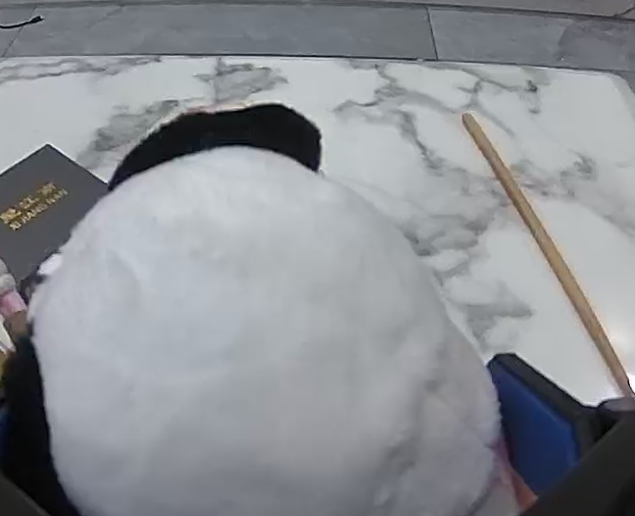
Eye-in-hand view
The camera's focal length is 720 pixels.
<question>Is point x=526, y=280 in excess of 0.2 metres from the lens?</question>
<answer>Yes.</answer>
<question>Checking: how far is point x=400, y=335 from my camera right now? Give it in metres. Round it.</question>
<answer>0.10</answer>
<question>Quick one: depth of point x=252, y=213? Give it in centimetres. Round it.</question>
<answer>10</answer>
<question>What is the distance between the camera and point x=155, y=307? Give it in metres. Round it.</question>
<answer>0.10</answer>
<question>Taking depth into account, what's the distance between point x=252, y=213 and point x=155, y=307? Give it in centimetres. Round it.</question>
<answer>2</answer>
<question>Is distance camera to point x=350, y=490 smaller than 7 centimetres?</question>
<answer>No.</answer>
